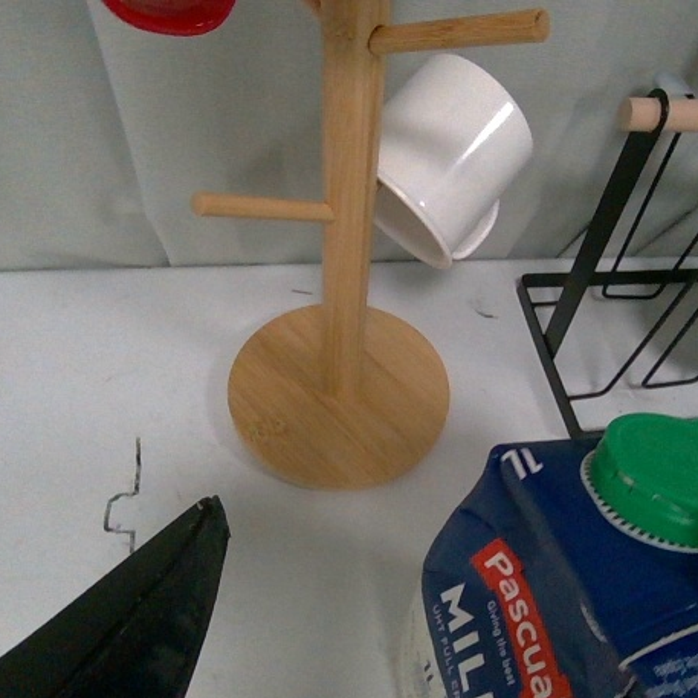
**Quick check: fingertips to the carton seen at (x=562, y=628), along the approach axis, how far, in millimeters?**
6

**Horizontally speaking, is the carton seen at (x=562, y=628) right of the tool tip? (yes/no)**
Yes.

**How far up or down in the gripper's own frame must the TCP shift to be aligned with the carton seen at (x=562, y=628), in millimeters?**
down: 39

